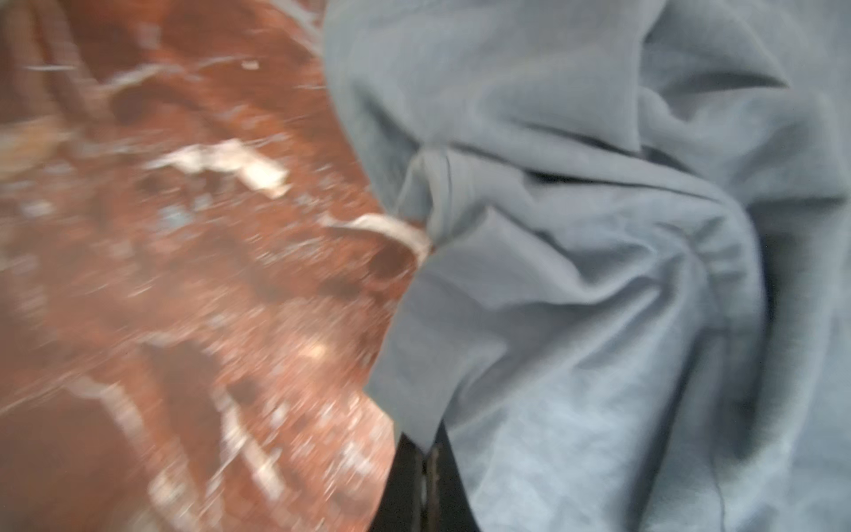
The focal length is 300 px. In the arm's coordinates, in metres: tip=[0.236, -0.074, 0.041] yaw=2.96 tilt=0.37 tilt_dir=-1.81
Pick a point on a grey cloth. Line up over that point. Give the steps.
Grey cloth: pixel (610, 148)
Going straight down, the gripper lands at: (419, 379)
Error right in the image ≈ 0.070 m
Error up in the image ≈ 0.089 m
Image right, in the arm's axes = (cos(yaw), sin(yaw)) = (cos(2.96), sin(2.96)) = (-0.984, 0.181)
Image up, in the arm's axes = (-sin(yaw), cos(yaw)) = (-0.181, -0.984)
Move = error right · image right + error up · image up = 0.070 · (-0.984, 0.181) + 0.089 · (-0.181, -0.984) = (-0.085, -0.075) m
Target = tip + move = (0.236, -0.074) + (-0.085, -0.075) = (0.151, -0.149) m
Length of the move = √((-0.085)² + (-0.075)²) = 0.113 m
Lined up before the move (within 0.02 m)? 0.113 ≥ 0.02, so no
